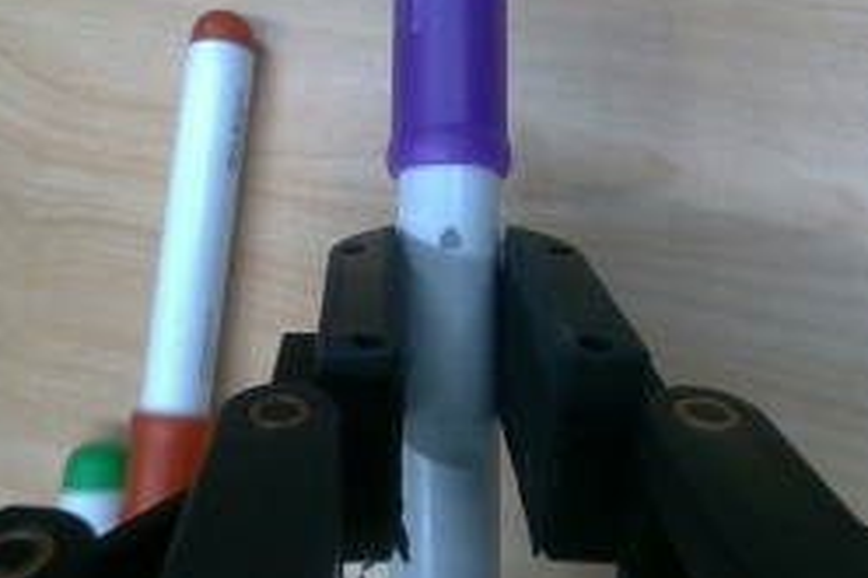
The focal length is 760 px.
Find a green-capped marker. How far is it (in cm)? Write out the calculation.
Position in the image: (89, 474)
Opposite edges: (65, 479), (120, 490)
Span in the image = √((120 − 65)² + (490 − 479)²) = 56 px
Physical span ≈ 1.2 cm
Distance = focal length × physical span ÷ span in the image = 760 × 1.2 ÷ 56 = 16.3 cm
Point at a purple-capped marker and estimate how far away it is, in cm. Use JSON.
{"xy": [446, 36], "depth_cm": 9.8}
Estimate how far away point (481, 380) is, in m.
0.095
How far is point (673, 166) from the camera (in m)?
0.149
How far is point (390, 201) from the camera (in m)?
0.164
